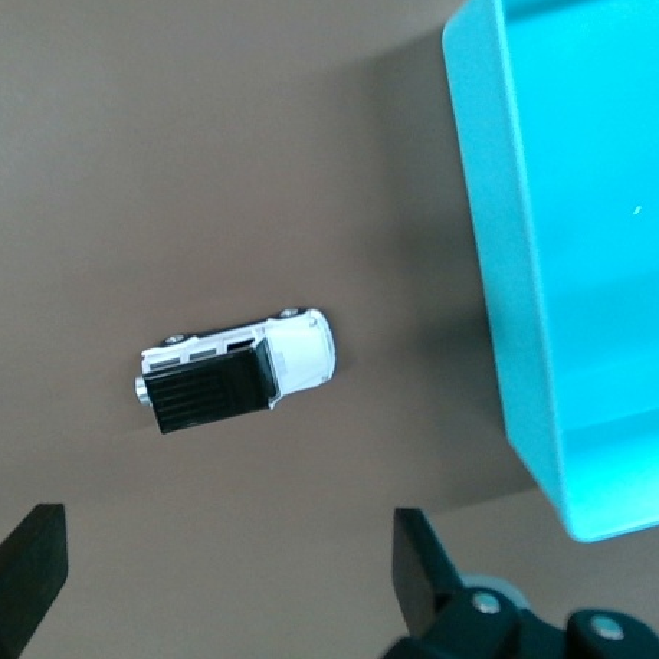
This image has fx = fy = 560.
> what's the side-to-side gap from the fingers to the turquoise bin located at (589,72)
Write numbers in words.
twenty-two centimetres right
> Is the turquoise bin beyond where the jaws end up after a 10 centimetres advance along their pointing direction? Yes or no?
yes
